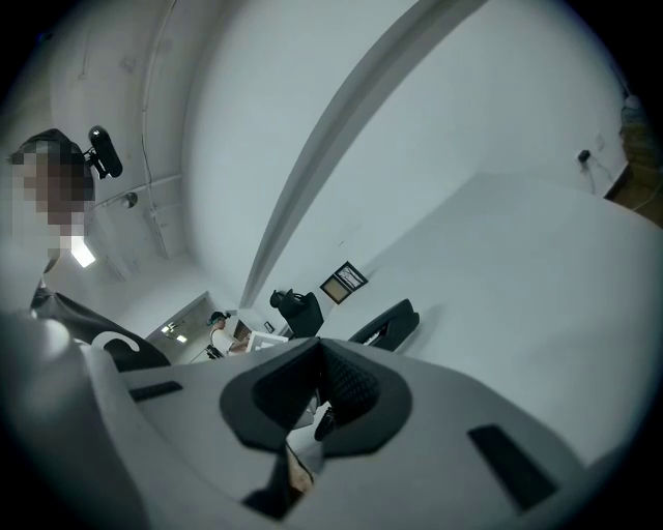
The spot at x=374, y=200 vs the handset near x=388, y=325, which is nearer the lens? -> The handset near x=388, y=325.
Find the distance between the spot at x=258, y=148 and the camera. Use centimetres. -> 79.9 centimetres.
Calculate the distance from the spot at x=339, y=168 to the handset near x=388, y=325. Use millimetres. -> 865 millimetres.
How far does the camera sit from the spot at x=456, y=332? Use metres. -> 0.204 metres.
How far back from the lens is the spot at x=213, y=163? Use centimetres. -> 101.6 centimetres.
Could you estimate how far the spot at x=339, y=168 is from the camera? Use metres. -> 0.815 metres.
